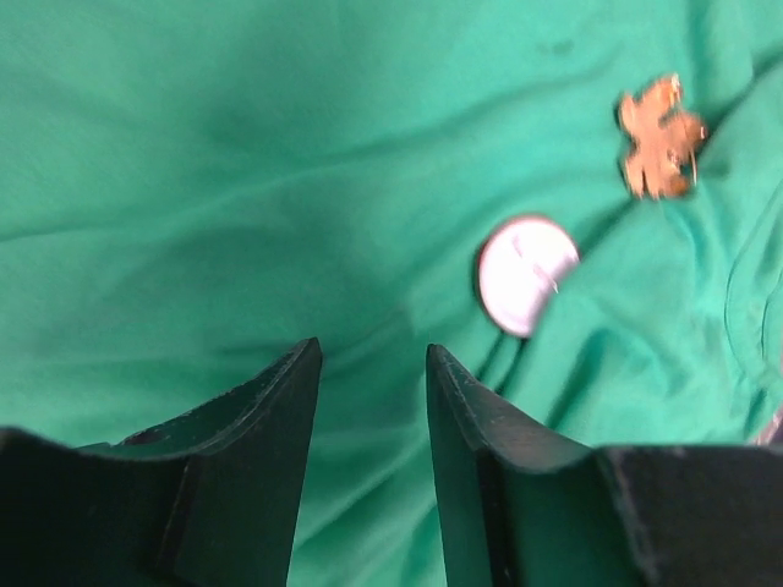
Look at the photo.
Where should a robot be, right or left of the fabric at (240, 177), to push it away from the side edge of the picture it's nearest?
Left
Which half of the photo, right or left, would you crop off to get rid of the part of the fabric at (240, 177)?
Left
